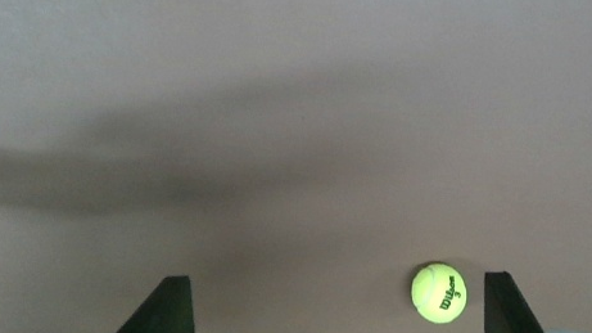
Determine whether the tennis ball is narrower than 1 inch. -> No
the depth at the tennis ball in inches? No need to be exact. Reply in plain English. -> Its depth is about 24 inches.
